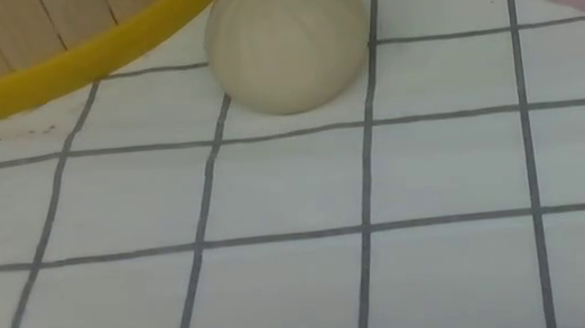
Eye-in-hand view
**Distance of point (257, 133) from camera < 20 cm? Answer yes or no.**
No

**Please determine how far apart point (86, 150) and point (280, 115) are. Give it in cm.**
About 6.6 cm apart.

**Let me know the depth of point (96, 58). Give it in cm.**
It's 37.8 cm away.

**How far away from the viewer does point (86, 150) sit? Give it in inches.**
I'd say 14.0 in.

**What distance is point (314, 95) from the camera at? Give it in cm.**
It's about 33.8 cm away.

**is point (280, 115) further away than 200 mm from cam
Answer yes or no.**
Yes

